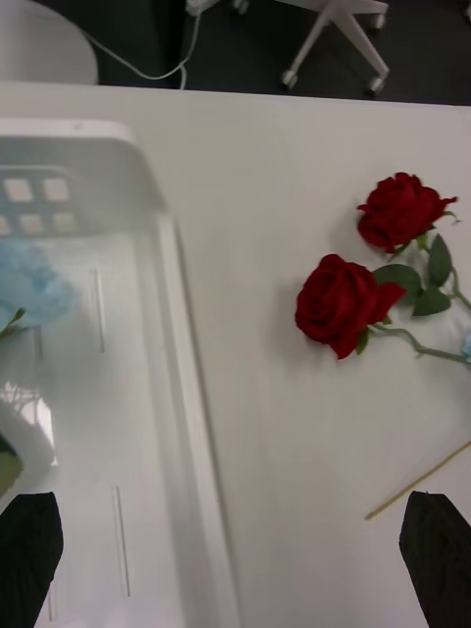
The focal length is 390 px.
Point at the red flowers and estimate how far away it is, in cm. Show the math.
Location: (340, 302)
Endpoints: (315, 340), (368, 270)
Apparent span = √((368 − 315)² + (340 − 270)²) = 88 px
Real span ≈ 7.9 cm
Distance = focal length × real span ÷ apparent span = 390 × 7.9 ÷ 88 = 35.0 cm
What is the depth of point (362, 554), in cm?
32.5
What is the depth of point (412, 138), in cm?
50.0
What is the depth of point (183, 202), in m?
0.389
